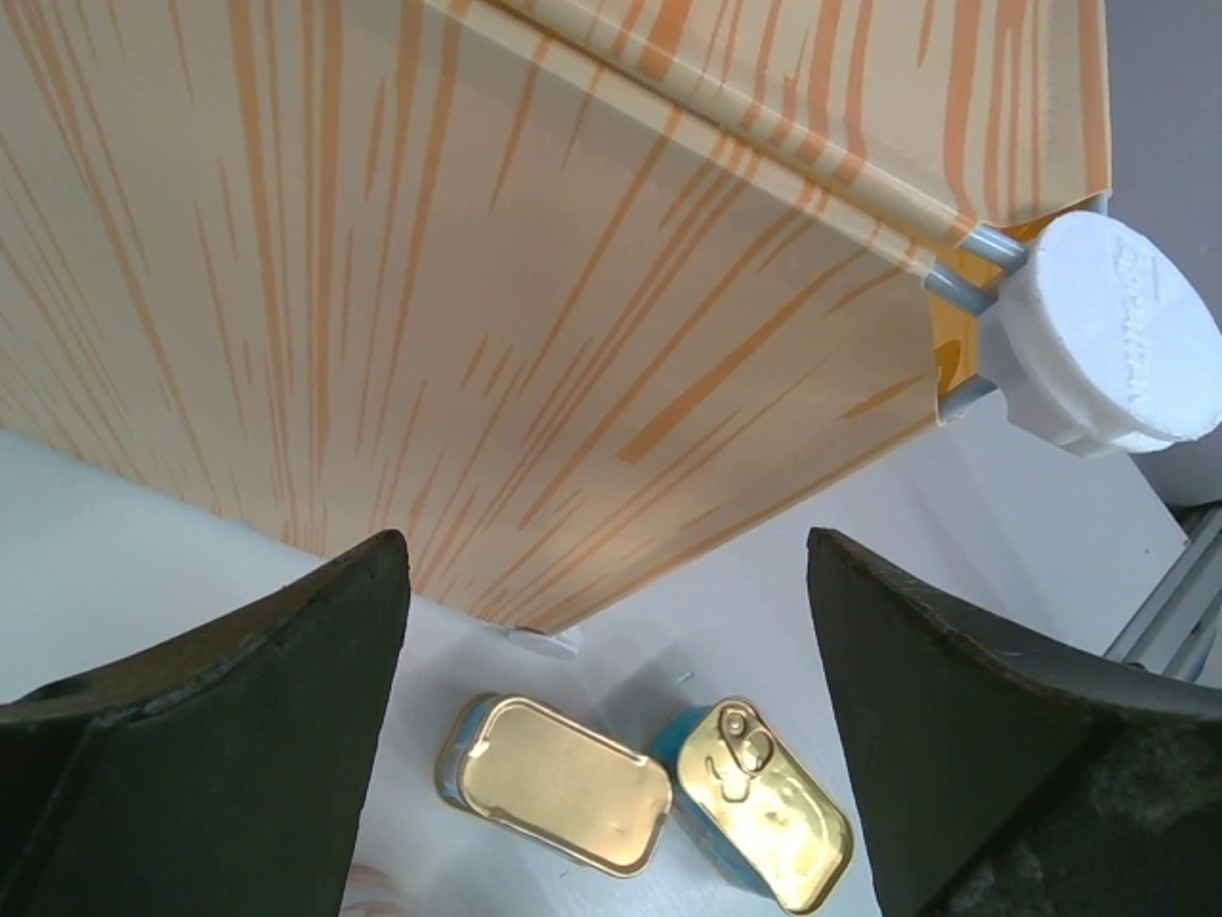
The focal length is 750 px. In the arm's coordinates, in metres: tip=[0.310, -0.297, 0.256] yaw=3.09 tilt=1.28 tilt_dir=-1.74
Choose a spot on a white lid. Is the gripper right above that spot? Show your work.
White lid: at (1100, 342)
Going straight down, the gripper lands at: (427, 674)
Error right in the picture ≈ 0.039 m
Error up in the picture ≈ 0.012 m
Picture right, in the arm's axes = (cos(yaw), sin(yaw)) = (cos(3.09), sin(3.09)) = (-0.999, 0.052)
Picture up, in the arm's axes = (-sin(yaw), cos(yaw)) = (-0.052, -0.999)
Move = error right · picture right + error up · picture up = 0.039 · (-0.999, 0.052) + 0.012 · (-0.052, -0.999) = (-0.040, -0.010) m
Goal = tip + move = (0.310, -0.297) + (-0.040, -0.010) = (0.270, -0.307) m
Length of the move = √((-0.040)² + (-0.010)²) = 0.041 m
Lined up (within 0.02 m)? 0.041 ≥ 0.02, so no
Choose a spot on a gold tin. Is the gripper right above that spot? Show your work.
Gold tin: at (520, 765)
Going straight down, the gripper lands at: (427, 674)
Error right in the picture ≈ 0.035 m
Error up in the picture ≈ -0.041 m
Picture right, in the arm's axes = (cos(yaw), sin(yaw)) = (cos(3.09), sin(3.09)) = (-0.999, 0.052)
Picture up, in the arm's axes = (-sin(yaw), cos(yaw)) = (-0.052, -0.999)
Move = error right · picture right + error up · picture up = 0.035 · (-0.999, 0.052) + (-0.041) · (-0.052, -0.999) = (-0.033, 0.043) m
Goal = tip + move = (0.310, -0.297) + (-0.033, 0.043) = (0.277, -0.254) m
Length of the move = √((-0.033)² + 0.043²) = 0.054 m
Lined up (within 0.02 m)? 0.054 ≥ 0.02, so no
